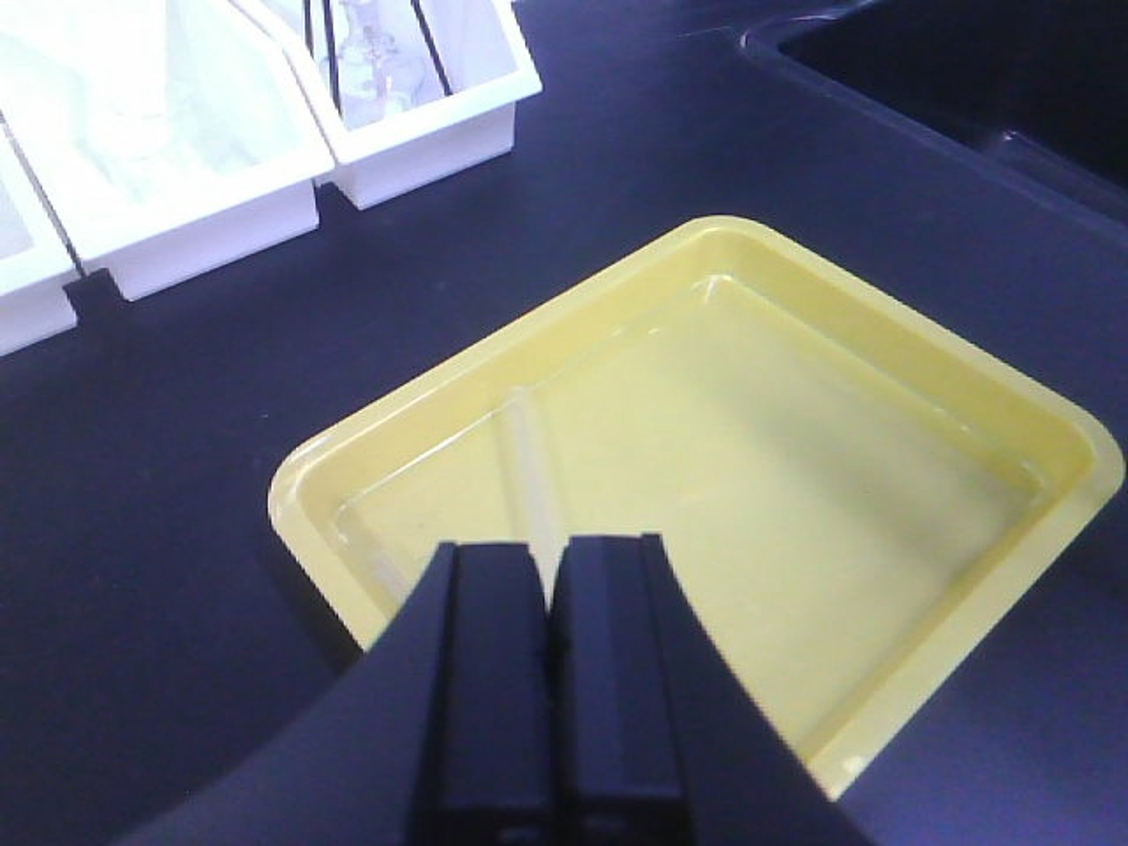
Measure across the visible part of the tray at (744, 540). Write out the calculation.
Real size: about 26.4 cm
Edges: (442, 364), (957, 664)
Apparent size = sqrt((957 - 442)^2 + (664 - 364)^2) = 596 px
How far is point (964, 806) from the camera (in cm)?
33.3
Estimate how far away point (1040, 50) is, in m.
0.999
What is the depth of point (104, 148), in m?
0.635
